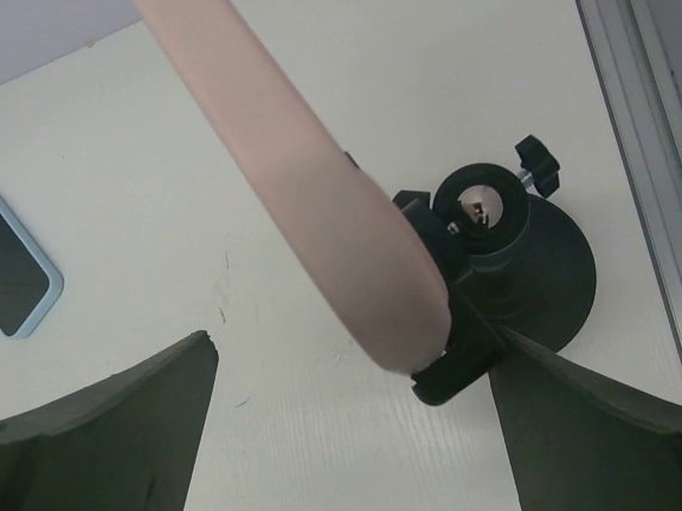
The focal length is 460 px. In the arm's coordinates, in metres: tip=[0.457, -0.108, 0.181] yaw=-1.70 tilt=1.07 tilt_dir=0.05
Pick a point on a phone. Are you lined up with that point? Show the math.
Phone: at (17, 283)
Spot straight below the gripper: (431, 349)
Error right in the image ≈ -0.369 m
Error up in the image ≈ 0.062 m
Image right, in the arm's axes = (cos(yaw), sin(yaw)) = (cos(-1.70), sin(-1.70)) = (-0.129, -0.992)
Image up, in the arm's axes = (-sin(yaw), cos(yaw)) = (0.992, -0.129)
Move = error right * image right + error up * image up = -0.369 * (-0.129, -0.992) + 0.062 * (0.992, -0.129) = (0.109, 0.358) m
New position = tip + move = (0.457, -0.108) + (0.109, 0.358) = (0.566, 0.250) m
Distance to move = sqrt(0.109^2 + 0.358^2) = 0.374 m
Lined up (within 0.02 m)? 0.374 >= 0.02, so no
